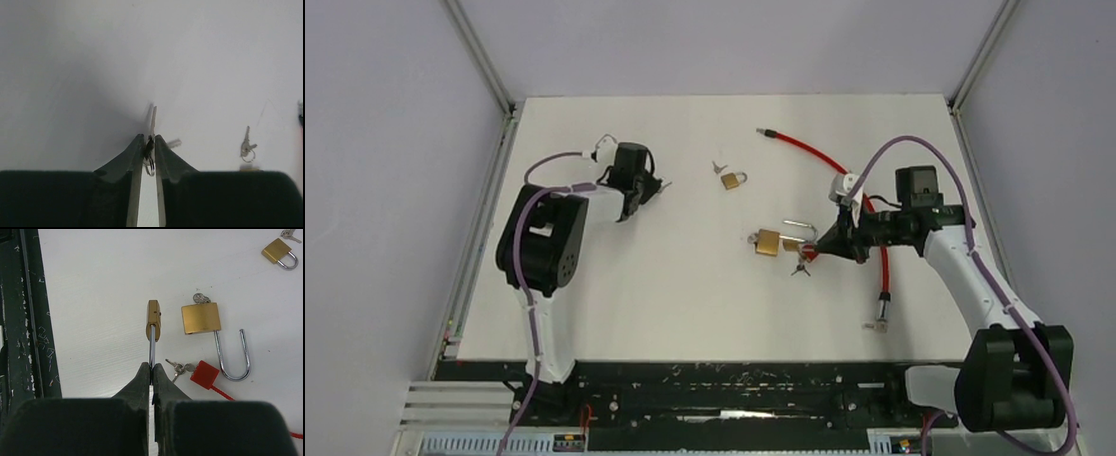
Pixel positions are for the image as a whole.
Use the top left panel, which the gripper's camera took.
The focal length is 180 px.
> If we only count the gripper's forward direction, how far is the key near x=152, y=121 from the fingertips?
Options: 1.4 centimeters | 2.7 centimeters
1.4 centimeters
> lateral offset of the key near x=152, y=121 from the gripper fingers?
right: 0.4 centimeters
